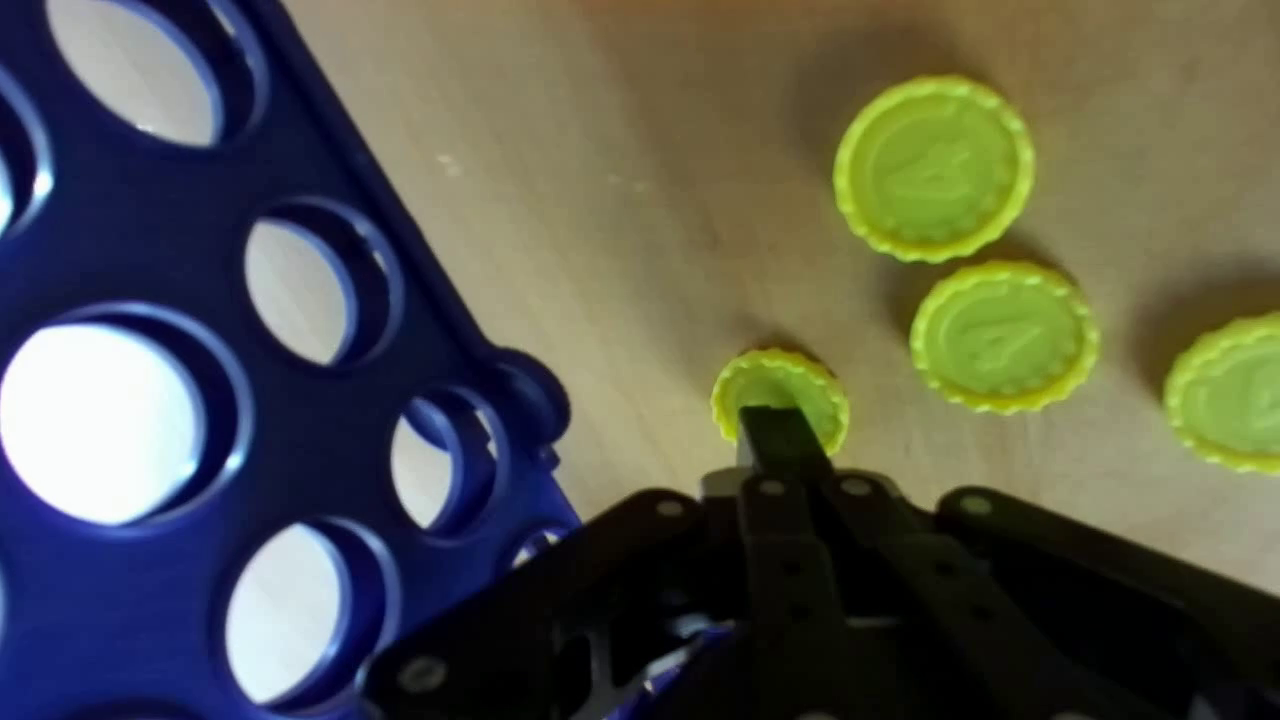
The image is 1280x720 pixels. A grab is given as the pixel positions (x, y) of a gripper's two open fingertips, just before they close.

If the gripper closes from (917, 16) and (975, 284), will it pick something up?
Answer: No

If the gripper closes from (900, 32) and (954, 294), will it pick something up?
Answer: No

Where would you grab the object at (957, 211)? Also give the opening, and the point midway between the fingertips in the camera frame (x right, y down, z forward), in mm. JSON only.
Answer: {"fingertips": [[777, 145], [1105, 192]], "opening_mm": 54, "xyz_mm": [50, -35, 128]}

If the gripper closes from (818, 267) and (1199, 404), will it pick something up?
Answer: Yes

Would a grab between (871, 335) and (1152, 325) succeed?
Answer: Yes

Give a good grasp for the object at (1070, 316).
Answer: [[856, 330], [1171, 334]]

